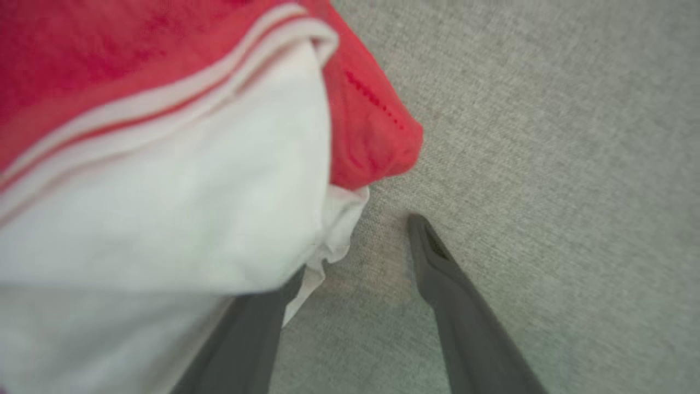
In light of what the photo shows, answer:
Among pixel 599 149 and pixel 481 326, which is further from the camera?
pixel 599 149

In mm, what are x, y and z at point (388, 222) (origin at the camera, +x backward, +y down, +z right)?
(-89, 9, 13)

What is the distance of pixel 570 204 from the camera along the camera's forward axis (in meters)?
0.087

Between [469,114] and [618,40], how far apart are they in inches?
2.23

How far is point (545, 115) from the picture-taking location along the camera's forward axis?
0.085 meters

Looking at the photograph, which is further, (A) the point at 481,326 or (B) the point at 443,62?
(B) the point at 443,62

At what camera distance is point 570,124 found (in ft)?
0.280

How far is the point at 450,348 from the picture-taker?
6.8cm

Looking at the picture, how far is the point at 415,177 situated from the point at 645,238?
0.277ft

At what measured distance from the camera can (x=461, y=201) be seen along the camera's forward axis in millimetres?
88

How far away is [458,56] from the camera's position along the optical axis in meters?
0.084

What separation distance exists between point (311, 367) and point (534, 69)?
12.7 cm

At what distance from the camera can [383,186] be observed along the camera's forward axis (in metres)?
0.088

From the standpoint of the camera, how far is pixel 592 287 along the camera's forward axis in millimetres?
91

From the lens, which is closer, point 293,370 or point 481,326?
point 481,326

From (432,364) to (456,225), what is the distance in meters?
0.052

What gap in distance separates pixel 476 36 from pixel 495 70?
1.2cm

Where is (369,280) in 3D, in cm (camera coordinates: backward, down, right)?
(-9.1, 2.9, 0.7)

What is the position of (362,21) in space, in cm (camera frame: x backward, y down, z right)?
(-8.3, -5.5, 0.4)

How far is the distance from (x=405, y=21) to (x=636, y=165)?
0.299ft

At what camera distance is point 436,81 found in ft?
0.277
